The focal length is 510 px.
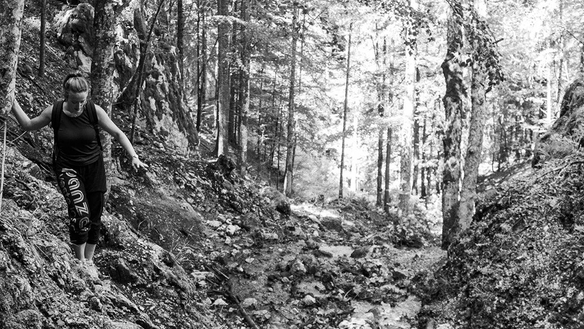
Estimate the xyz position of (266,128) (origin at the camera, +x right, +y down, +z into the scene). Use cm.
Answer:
(-174, -235, 3392)

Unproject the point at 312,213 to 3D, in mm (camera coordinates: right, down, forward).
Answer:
(739, 1879, 20040)

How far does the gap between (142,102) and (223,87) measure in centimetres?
461

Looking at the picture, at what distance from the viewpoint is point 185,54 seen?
25.8 meters

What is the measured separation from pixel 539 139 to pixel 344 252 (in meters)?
6.06

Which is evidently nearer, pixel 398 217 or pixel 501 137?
pixel 398 217

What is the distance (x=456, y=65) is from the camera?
13.4 meters

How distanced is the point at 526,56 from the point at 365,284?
1906 cm

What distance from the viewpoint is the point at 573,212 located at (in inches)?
299

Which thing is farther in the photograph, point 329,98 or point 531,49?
point 329,98

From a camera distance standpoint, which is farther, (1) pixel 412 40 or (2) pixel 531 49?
(2) pixel 531 49

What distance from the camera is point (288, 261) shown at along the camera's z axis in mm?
11709

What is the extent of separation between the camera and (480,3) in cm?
1257

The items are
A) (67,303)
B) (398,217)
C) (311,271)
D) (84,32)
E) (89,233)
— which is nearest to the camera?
(67,303)

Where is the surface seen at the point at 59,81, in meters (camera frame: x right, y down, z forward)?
(-5.57, -1.99, 11.75)

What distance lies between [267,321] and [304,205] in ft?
44.0

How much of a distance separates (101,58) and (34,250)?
14.1 ft

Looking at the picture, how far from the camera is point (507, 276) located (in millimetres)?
7986

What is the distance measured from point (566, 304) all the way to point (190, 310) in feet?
15.4

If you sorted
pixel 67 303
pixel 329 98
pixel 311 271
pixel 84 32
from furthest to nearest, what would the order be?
pixel 329 98, pixel 84 32, pixel 311 271, pixel 67 303

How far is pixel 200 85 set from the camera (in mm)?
21932

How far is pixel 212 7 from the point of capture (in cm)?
1696

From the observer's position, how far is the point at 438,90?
2472cm
